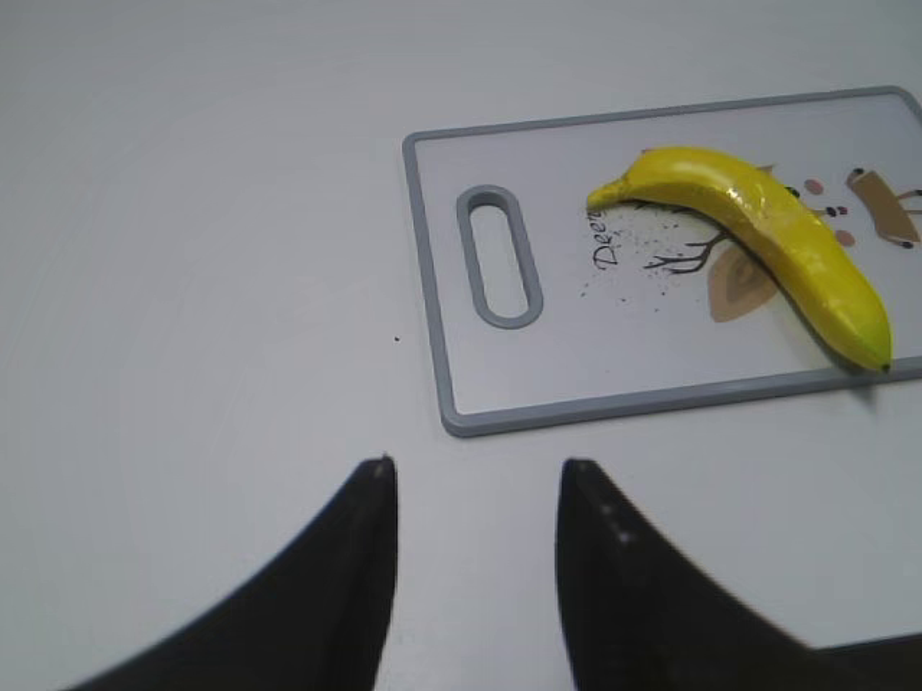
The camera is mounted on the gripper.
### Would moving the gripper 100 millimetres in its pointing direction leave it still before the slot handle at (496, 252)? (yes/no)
yes

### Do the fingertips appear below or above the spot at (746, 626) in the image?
above

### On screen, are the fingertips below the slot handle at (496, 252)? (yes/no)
yes

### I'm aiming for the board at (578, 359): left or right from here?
right

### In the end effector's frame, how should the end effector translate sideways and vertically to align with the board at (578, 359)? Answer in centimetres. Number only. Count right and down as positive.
5.8, 7.8

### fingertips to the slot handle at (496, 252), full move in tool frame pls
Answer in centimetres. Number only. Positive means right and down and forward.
1.5, 3.6, 31.4

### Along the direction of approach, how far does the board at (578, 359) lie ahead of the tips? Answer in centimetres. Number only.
24.9

